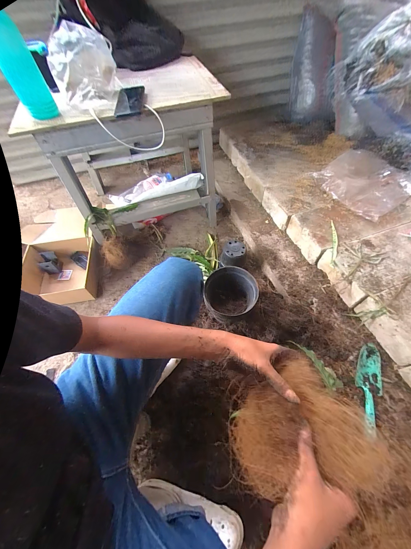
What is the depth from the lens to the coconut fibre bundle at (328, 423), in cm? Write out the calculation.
Edges: (276, 363), (386, 482)
True span across the view ~ 23.2 cm
Apparent span = sqrt((386 - 276)**2 + (482 - 363)**2) = 162 px
Focal length ~ 220 px
Depth = focal length * true span / apparent span = 220 * 23.2 / 162 = 31.5 cm
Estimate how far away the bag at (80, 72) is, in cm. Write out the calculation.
Edges: (67, 21), (97, 110)
True span across the view ~ 23.0 cm
Apparent span = sqrt((97 - 67)**2 + (110 - 21)**2) = 94 px
Depth = focal length * true span / apparent span = 220 * 23.0 / 94 = 53.8 cm
